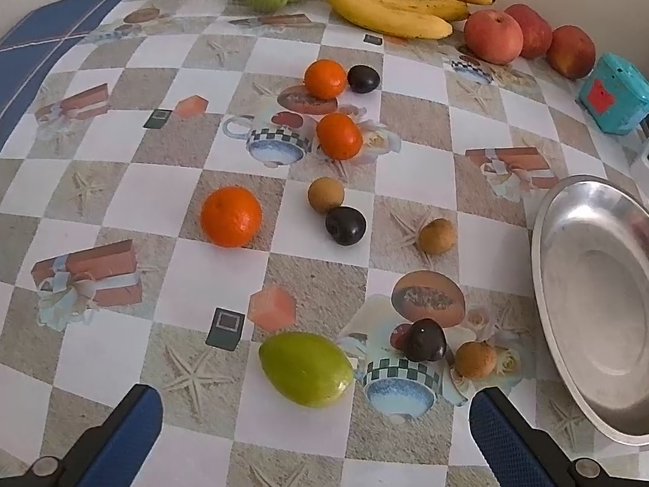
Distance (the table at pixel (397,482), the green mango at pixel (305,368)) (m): 0.09
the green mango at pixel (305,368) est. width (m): 0.05
